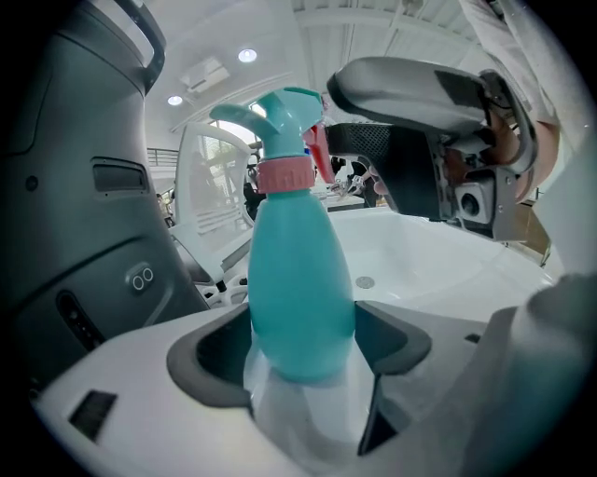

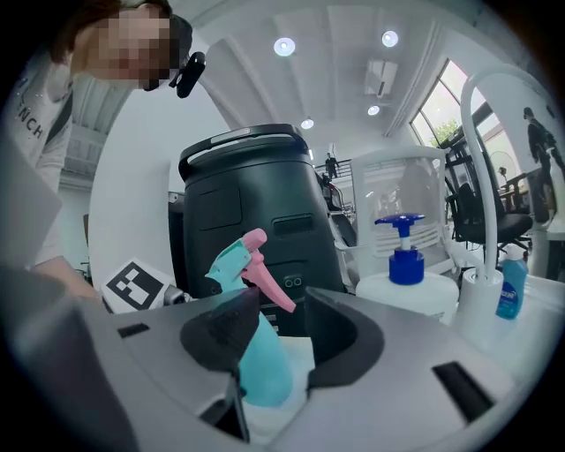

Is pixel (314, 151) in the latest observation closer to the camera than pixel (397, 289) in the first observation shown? no
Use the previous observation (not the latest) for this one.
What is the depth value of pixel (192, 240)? 40.6 centimeters
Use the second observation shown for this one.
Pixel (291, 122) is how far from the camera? 505.4 centimeters
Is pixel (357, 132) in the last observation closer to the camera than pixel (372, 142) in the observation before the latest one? no
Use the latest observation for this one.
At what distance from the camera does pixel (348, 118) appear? 459.5 centimeters
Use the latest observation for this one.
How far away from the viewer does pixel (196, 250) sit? 39.2 centimeters
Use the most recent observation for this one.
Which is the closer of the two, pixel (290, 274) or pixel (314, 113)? pixel (290, 274)
